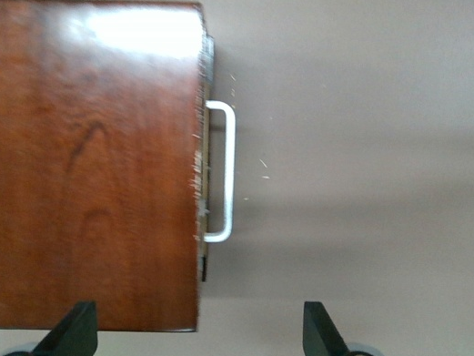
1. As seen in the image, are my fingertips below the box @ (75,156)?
Yes.
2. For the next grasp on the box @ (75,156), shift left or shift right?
Left.
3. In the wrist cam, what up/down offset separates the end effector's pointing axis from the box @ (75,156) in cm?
Up by 6.6 cm.
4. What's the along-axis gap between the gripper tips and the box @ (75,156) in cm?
19.4 cm.
